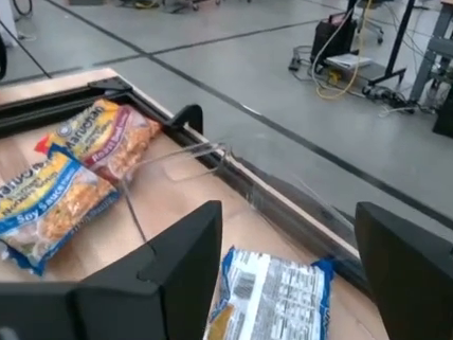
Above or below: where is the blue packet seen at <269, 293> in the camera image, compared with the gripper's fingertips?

below

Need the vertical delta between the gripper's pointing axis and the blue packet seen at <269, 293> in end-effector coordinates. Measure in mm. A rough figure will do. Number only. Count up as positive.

-126

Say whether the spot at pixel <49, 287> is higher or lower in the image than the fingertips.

lower

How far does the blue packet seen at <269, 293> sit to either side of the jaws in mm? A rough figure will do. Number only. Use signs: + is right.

-3

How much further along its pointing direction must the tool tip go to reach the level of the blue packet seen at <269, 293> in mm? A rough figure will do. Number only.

106

